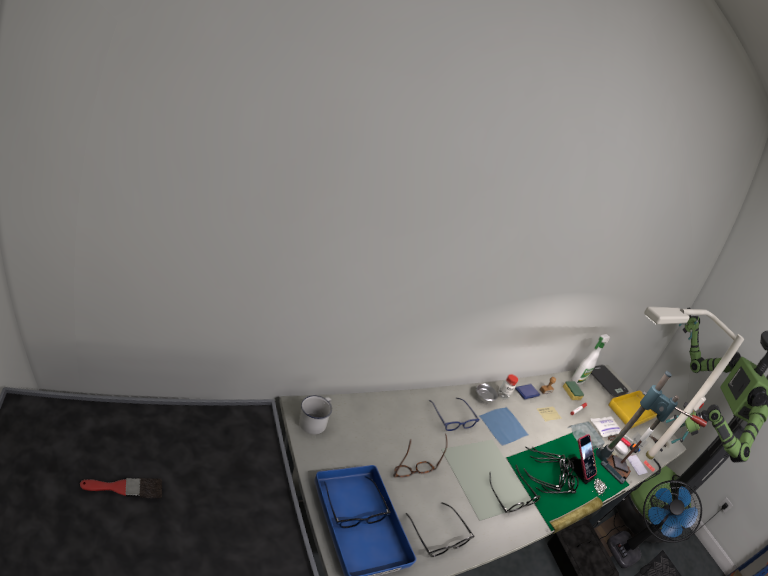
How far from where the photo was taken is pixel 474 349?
1403 millimetres

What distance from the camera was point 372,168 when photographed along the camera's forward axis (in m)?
0.898

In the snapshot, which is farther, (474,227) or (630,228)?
(630,228)

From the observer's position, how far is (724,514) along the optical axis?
5.217 ft

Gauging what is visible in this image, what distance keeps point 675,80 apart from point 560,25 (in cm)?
65.6

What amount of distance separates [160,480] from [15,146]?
0.765 m

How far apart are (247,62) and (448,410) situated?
47.28 inches

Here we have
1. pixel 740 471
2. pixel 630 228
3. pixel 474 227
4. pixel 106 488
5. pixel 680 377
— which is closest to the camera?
pixel 106 488

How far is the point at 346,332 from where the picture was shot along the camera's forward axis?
3.756ft

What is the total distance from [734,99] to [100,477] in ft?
8.729

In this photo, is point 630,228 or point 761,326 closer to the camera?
point 630,228

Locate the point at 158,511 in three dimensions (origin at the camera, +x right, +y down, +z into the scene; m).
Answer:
(-0.405, 0.402, 0.549)

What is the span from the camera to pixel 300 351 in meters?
1.124

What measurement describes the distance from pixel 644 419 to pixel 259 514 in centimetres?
167.4

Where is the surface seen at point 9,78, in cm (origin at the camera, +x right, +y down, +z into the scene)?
(-77.4, -43.3, 46.5)

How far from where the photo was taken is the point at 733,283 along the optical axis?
1.811 metres

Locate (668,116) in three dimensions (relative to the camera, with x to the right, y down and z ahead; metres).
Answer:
(1.081, -0.652, 1.127)

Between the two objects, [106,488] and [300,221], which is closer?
[106,488]

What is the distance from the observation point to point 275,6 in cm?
62.3

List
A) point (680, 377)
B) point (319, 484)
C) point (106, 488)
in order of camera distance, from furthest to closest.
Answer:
1. point (680, 377)
2. point (319, 484)
3. point (106, 488)

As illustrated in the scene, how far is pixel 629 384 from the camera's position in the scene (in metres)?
2.307

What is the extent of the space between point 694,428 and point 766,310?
112.6 centimetres

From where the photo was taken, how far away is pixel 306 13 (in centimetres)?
65.2
